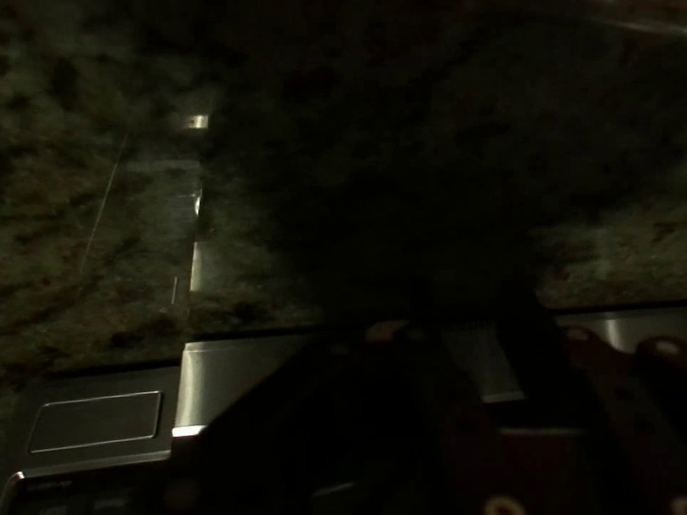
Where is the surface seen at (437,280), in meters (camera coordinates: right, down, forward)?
(0.060, 0.015, 0.330)

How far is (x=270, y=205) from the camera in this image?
0.905 feet

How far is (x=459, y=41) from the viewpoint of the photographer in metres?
0.23

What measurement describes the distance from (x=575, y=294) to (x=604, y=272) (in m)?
0.02

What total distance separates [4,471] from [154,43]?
0.719 ft

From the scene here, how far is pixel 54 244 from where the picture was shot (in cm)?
27.4

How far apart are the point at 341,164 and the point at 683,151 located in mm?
196

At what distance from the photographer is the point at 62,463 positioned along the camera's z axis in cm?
27.3

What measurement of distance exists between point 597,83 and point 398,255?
5.44 inches

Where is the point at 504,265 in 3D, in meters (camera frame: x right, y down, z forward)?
(0.103, 0.005, 0.330)

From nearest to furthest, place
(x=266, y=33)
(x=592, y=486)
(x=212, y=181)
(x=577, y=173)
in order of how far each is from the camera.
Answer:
(x=592, y=486) → (x=266, y=33) → (x=212, y=181) → (x=577, y=173)

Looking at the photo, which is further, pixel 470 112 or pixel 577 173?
pixel 577 173

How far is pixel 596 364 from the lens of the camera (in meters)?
0.13

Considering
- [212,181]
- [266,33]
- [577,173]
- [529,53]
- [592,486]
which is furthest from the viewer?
[577,173]

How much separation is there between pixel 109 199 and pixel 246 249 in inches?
2.83

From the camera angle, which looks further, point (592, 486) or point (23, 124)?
point (23, 124)

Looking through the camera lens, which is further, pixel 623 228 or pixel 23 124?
pixel 623 228

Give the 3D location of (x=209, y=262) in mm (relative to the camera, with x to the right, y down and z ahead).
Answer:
(-74, 3, 295)

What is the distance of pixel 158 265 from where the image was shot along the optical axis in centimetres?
29.2

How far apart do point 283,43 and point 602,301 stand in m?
0.28

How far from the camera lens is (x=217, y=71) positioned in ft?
0.74

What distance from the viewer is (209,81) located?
229mm

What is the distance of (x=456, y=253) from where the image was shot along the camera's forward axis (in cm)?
31.8
